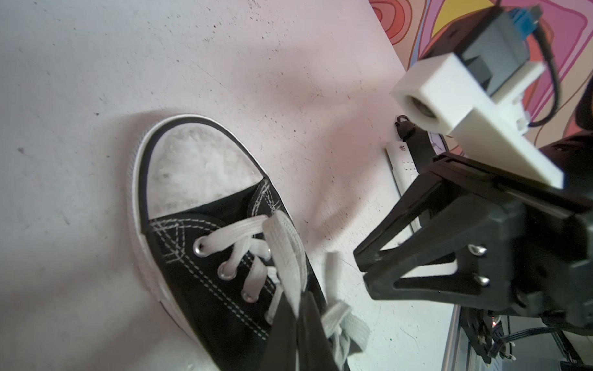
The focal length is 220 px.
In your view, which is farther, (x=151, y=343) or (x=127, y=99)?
(x=127, y=99)

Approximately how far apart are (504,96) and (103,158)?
0.692 ft

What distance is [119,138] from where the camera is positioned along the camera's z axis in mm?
125

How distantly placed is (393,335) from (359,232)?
0.327 ft

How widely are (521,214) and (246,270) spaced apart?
0.488ft

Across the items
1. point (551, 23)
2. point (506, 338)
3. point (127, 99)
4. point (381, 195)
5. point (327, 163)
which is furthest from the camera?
point (551, 23)

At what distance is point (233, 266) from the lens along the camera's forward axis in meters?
0.112

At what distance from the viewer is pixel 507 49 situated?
10.4 centimetres

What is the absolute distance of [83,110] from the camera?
11.9 centimetres

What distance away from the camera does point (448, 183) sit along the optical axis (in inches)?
5.87

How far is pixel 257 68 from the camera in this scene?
0.706ft

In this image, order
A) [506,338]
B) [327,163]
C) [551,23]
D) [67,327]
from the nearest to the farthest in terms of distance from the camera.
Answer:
[67,327]
[327,163]
[506,338]
[551,23]

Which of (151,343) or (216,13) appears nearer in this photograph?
(151,343)

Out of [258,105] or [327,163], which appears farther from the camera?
[327,163]

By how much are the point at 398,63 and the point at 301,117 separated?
42.8 cm

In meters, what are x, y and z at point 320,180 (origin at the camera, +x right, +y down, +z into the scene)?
(0.025, -0.005, 0.222)

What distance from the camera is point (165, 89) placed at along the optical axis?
151 mm

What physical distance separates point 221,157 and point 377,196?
21.6 centimetres

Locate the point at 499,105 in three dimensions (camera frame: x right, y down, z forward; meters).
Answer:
(0.103, -0.038, 0.110)

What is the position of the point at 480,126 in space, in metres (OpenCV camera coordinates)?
(0.100, -0.030, 0.118)

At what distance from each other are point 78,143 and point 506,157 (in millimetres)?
234

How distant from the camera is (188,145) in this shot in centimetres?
11.5

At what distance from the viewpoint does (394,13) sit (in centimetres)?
57.1
